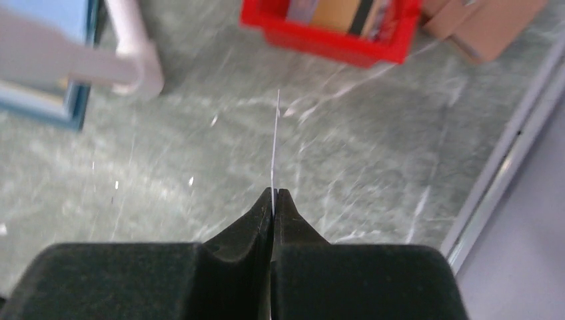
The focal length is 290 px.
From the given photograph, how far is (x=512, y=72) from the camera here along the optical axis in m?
0.270

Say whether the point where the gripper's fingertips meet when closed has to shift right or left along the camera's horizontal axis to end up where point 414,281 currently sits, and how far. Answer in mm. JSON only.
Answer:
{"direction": "right", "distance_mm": 19}

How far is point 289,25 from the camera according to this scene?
0.657 ft

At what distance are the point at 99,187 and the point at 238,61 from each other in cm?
19.6

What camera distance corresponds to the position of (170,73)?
286 mm

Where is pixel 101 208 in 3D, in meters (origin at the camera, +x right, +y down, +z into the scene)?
(-0.197, 0.053, 0.304)

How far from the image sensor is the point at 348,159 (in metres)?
0.286

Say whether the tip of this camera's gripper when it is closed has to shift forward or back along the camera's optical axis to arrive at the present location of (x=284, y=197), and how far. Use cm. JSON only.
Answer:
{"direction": "back", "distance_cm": 2.1}

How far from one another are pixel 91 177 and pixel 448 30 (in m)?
0.373

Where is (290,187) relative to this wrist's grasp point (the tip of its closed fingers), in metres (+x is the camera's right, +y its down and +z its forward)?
(0.008, 0.010, 0.142)

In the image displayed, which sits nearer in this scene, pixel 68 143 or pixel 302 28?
pixel 302 28

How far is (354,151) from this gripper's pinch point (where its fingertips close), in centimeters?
15.5

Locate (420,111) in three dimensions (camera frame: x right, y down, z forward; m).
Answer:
(0.128, -0.045, 0.277)

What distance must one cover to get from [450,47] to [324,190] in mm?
181

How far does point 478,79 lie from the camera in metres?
0.272

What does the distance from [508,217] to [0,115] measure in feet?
1.773

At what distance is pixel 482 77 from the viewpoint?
0.890ft

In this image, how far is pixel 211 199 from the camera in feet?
0.974

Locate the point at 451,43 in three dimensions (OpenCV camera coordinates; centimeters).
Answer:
(15.2, -10.6, 26.5)

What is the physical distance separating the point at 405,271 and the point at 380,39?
26.4 centimetres

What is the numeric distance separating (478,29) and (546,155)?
151 millimetres

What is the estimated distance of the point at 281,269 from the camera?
0.032 m

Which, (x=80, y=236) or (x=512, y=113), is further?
(x=80, y=236)

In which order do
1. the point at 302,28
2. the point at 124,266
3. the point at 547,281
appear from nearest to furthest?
1. the point at 124,266
2. the point at 302,28
3. the point at 547,281

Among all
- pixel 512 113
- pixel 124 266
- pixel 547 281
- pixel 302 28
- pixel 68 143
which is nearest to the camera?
pixel 124 266

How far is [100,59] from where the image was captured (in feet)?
0.637

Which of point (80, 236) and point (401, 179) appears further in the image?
point (80, 236)
